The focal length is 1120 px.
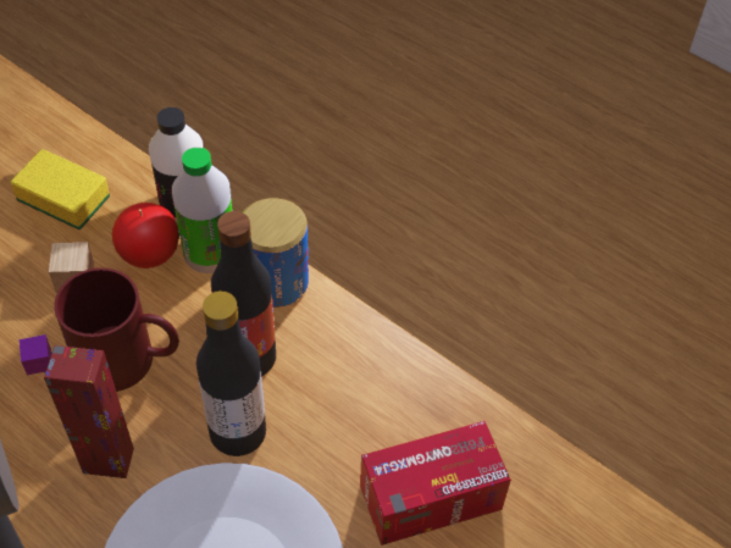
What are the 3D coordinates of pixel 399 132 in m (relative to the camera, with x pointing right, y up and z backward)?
(0.075, 0.311, -2.466)

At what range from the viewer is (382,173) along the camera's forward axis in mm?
2393

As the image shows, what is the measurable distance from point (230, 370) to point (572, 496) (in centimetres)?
37.6

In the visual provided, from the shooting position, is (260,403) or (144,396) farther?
(144,396)

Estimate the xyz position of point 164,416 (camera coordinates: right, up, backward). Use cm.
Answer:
(-21.2, -15.1, -117.1)

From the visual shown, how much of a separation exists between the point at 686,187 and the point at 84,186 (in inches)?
58.38

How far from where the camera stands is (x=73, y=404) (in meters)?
1.009

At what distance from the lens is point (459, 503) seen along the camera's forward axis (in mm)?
1068

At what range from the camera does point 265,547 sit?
42.66 inches

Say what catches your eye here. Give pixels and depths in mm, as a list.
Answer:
- can (281,247): 1170 mm
- sponge (60,189): 1306 mm
- bottle (230,380): 1029 mm

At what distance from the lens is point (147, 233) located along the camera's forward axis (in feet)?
4.046

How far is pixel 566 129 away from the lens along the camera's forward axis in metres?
2.482

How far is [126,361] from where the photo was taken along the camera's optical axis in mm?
1152

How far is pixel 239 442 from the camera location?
3.681 feet

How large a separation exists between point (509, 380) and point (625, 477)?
0.275 metres

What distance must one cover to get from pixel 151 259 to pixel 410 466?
0.390m
